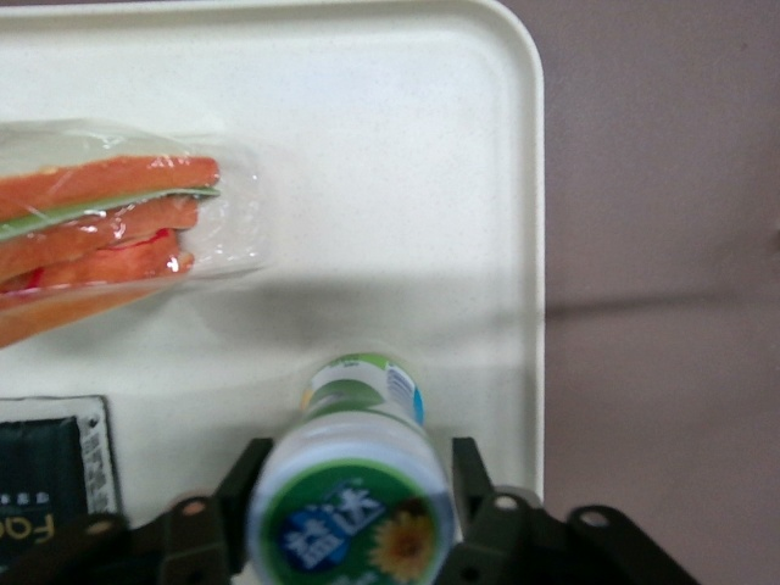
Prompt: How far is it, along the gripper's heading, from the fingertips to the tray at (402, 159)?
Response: Around 4.5 cm.

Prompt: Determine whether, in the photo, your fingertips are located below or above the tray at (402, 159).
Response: Below.

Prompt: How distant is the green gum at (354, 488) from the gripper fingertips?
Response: Around 3.9 cm.

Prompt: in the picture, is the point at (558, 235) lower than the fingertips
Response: No.

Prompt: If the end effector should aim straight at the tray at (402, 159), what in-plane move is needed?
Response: Right by 1.2 cm / up by 10.2 cm.

